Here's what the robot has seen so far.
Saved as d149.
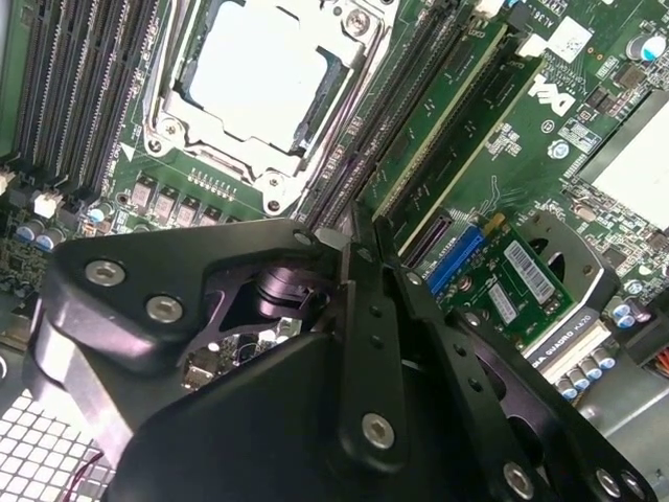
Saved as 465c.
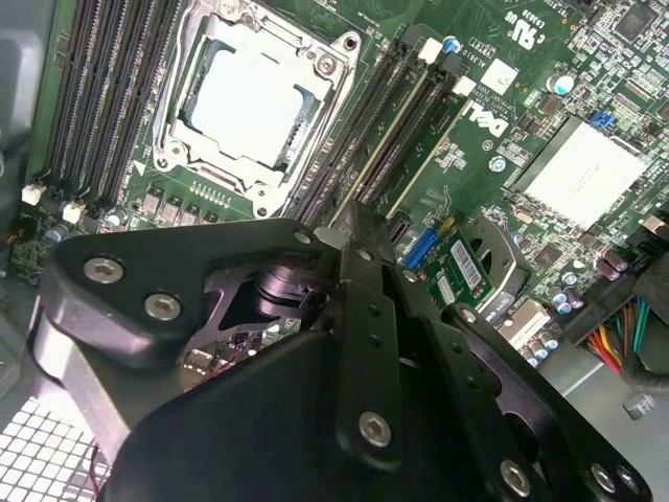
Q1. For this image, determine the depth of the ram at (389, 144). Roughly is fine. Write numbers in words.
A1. twenty centimetres

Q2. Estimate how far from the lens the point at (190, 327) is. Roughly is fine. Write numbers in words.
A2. seven centimetres

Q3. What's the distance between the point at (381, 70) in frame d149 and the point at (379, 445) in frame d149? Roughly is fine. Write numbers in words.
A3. fourteen centimetres

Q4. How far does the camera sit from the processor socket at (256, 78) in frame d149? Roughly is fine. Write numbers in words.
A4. fifteen centimetres

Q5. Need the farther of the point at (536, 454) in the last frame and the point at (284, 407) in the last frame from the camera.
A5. the point at (536, 454) in the last frame

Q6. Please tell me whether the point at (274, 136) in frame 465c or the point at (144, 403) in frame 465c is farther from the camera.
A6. the point at (274, 136) in frame 465c

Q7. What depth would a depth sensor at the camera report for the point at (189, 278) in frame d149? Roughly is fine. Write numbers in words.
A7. eight centimetres

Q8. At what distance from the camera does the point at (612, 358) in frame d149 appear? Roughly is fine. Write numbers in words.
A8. twenty-two centimetres

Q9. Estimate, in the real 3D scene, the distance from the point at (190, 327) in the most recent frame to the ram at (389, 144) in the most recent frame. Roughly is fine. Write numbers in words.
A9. fifteen centimetres

